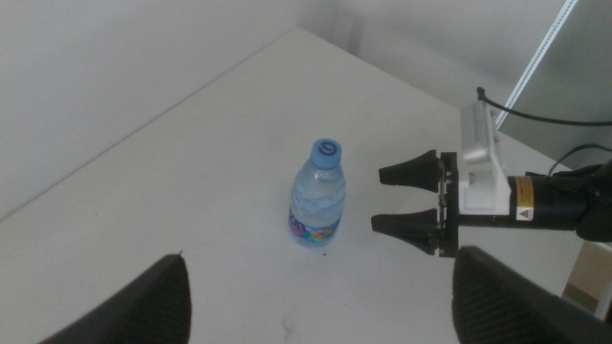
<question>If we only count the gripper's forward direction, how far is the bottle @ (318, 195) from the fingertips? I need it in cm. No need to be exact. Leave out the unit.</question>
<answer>34</answer>
